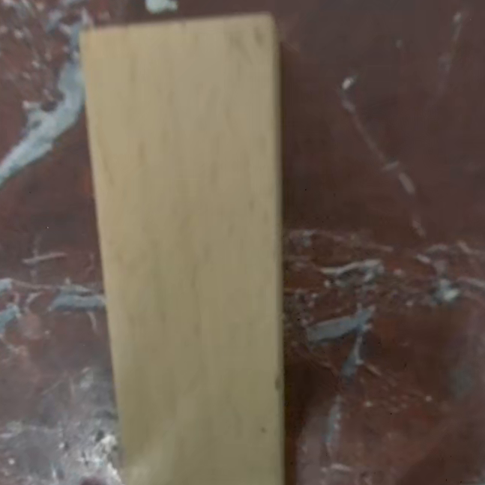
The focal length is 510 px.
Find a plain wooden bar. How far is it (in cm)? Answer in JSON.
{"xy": [184, 81], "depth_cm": 7.5}
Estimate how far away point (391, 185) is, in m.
0.09
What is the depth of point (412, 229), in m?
0.09
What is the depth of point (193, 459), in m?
0.09
